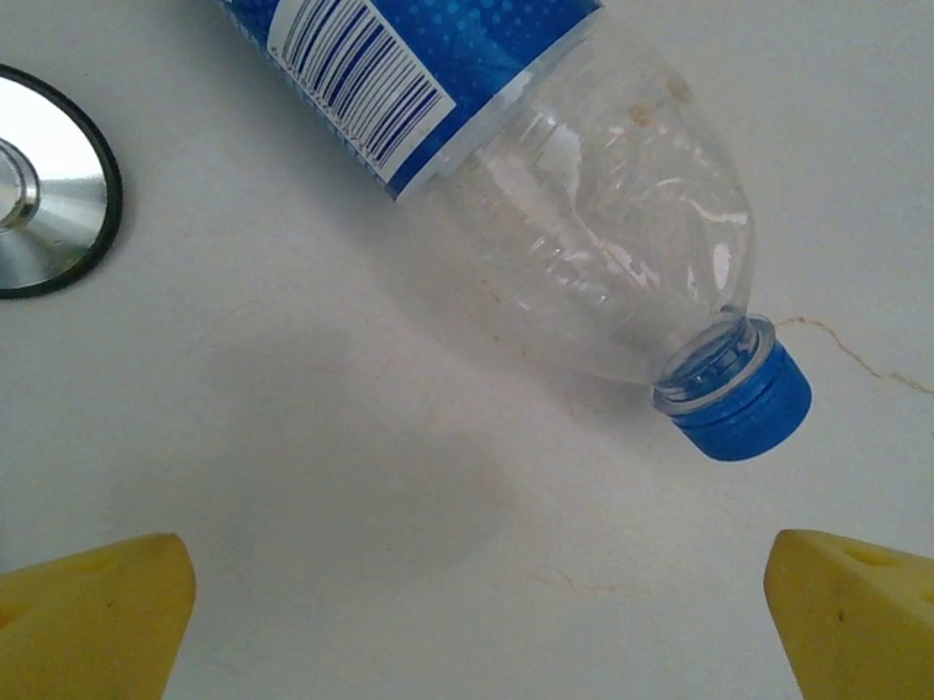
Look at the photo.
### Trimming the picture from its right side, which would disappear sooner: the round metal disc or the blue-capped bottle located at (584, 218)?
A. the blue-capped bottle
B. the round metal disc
A

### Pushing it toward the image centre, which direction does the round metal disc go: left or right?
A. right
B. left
A

